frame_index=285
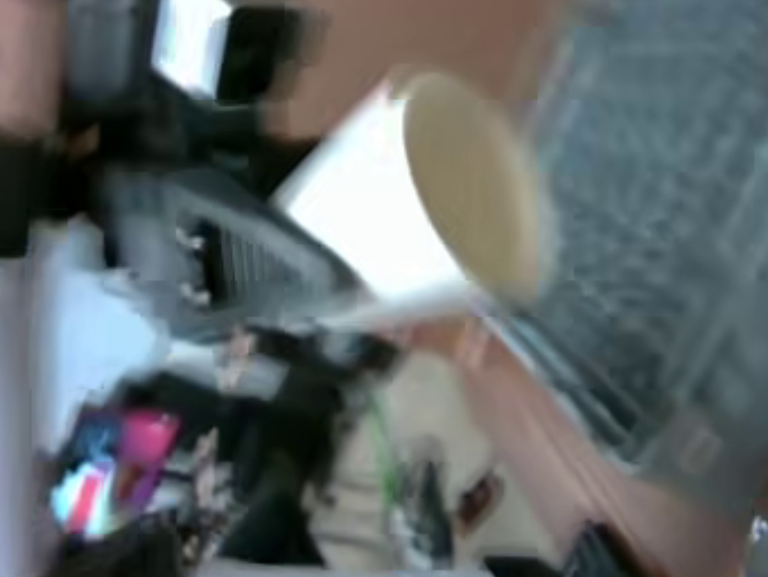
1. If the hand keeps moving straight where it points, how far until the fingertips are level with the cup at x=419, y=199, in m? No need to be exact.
0.13
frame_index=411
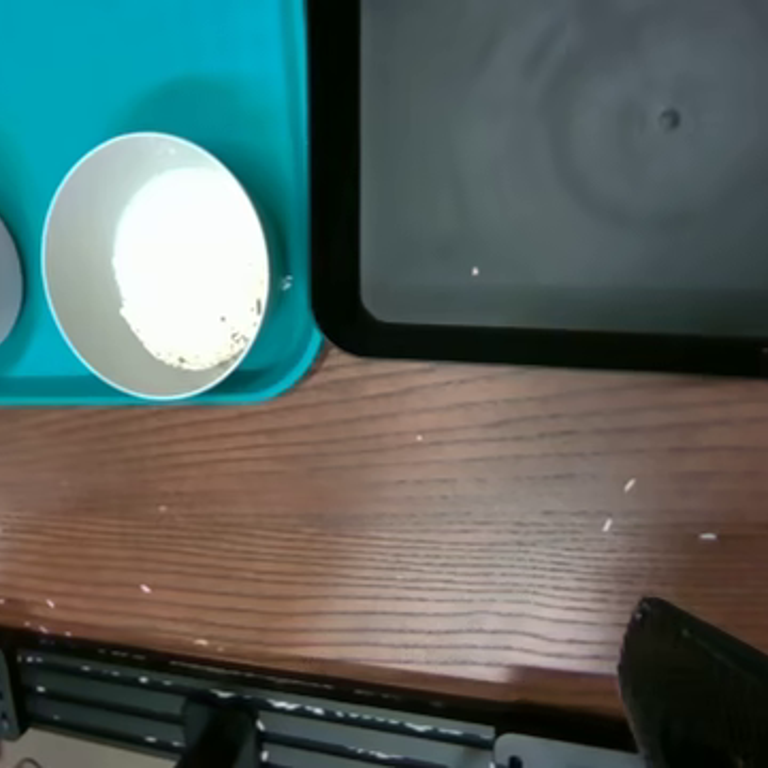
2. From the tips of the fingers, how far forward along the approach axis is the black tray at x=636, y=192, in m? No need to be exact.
0.21
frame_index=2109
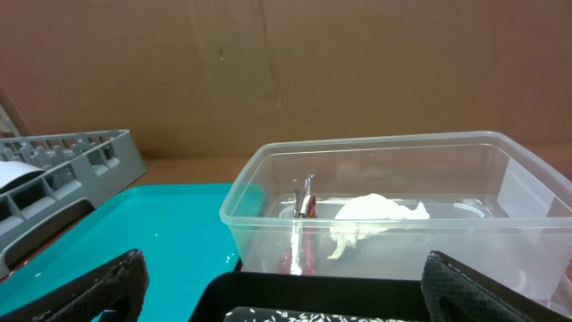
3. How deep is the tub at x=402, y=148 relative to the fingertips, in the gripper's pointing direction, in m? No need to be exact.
0.29
